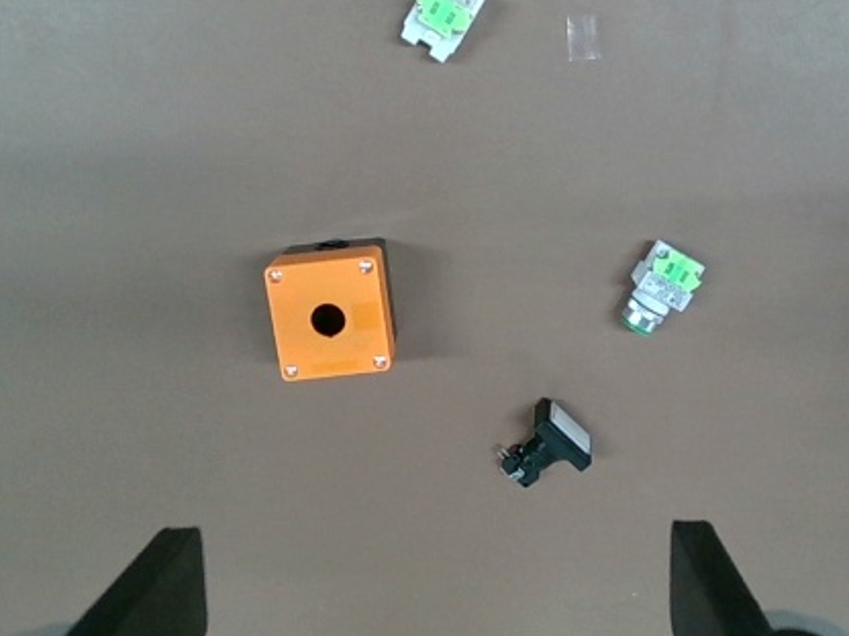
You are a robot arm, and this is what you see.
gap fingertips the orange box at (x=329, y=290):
350 mm
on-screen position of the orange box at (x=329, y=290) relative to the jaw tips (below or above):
above
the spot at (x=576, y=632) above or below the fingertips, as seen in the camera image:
below
